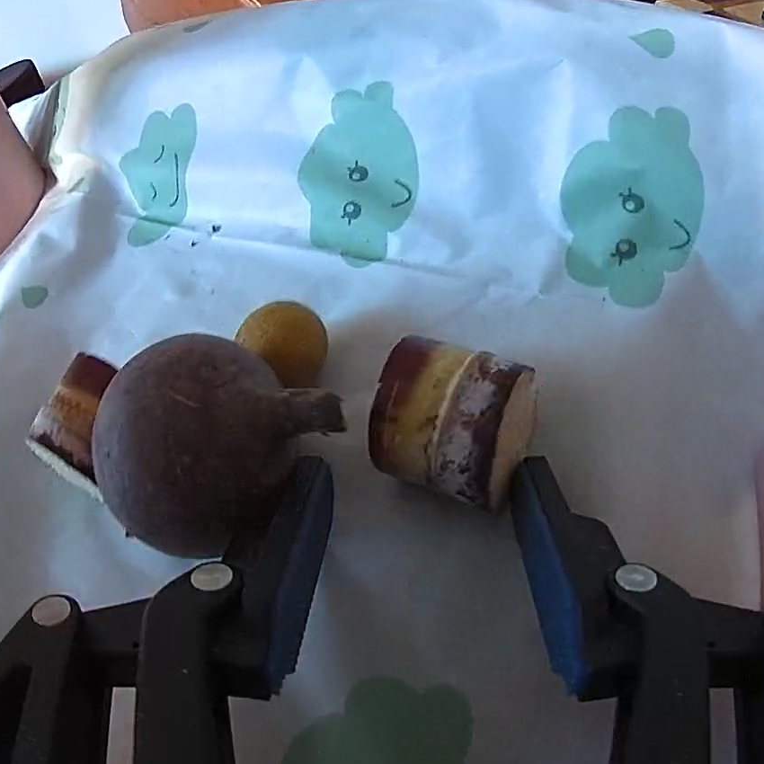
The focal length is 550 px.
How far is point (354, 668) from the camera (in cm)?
10.2
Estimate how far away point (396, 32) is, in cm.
17.6
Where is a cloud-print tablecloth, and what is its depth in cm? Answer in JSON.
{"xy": [502, 161], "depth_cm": 16.8}
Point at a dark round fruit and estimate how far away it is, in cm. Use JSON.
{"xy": [197, 453], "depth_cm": 9.6}
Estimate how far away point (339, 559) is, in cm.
12.0
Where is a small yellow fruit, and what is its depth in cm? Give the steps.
Pixel: (284, 342)
Opposite edges: (257, 309), (321, 371)
Span in the image = sqrt((321 - 257)^2 + (371 - 309)^2) = 89 px
Physical span: about 2.4 cm
Distance = focal length * physical span / span in the image = 550 * 2.4 / 89 = 14.8 cm
